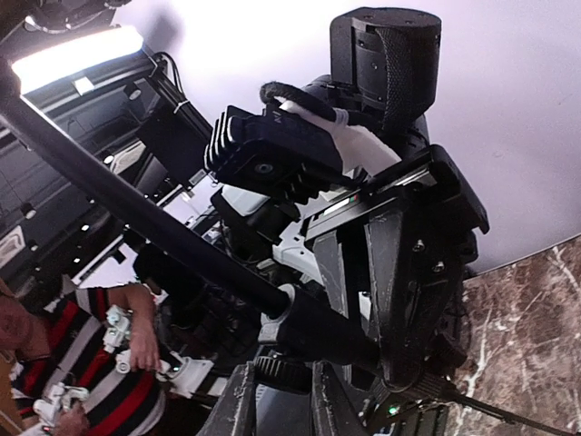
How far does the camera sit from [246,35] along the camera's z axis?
0.49 m

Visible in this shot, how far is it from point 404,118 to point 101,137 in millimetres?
4661

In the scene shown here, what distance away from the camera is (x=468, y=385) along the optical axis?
0.35 meters

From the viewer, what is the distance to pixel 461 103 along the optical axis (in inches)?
15.85

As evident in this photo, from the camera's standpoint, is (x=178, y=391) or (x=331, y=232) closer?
(x=331, y=232)

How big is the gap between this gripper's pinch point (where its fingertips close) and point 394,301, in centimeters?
5.6

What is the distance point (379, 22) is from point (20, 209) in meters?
4.48

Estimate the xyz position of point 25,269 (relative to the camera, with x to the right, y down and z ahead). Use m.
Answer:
(-3.388, 0.667, 3.111)

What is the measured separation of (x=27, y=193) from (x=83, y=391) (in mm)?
3751

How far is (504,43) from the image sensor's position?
31.8 cm

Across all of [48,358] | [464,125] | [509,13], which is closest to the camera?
[509,13]

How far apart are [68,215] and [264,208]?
4598mm

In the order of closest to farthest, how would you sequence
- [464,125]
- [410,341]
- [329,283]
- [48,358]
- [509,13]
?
[410,341] < [329,283] < [509,13] < [464,125] < [48,358]

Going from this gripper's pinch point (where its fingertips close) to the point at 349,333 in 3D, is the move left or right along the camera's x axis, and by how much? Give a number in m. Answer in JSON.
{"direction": "right", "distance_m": 0.024}

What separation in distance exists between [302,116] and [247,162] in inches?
1.23

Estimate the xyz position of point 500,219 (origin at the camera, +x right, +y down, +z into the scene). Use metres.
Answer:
(0.396, 0.001, 0.468)

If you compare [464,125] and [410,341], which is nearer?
[410,341]

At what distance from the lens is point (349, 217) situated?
0.15 meters

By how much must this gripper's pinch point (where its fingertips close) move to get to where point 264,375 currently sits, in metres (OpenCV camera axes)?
(-0.006, -0.001, -0.001)

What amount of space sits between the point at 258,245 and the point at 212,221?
431 mm

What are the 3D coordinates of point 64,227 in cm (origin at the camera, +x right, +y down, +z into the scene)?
(-317.0, 12.7, 378.6)

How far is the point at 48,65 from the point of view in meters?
0.35

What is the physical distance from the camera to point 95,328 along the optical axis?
81.4cm

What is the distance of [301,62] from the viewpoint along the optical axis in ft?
1.58

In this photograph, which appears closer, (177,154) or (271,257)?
(271,257)

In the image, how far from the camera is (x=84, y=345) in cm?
76.9

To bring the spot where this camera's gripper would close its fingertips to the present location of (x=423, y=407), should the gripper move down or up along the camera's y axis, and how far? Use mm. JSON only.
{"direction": "down", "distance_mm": 230}
